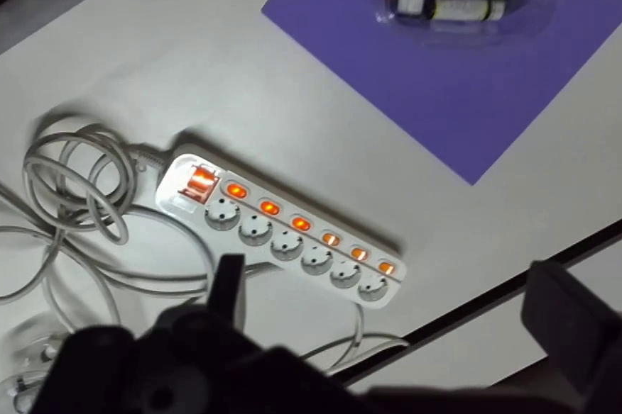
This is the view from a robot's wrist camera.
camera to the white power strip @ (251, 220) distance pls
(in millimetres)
589 mm
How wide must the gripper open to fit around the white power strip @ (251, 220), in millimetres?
85 mm
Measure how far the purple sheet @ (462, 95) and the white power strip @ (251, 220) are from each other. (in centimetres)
27.9 cm
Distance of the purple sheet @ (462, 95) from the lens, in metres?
0.590 m
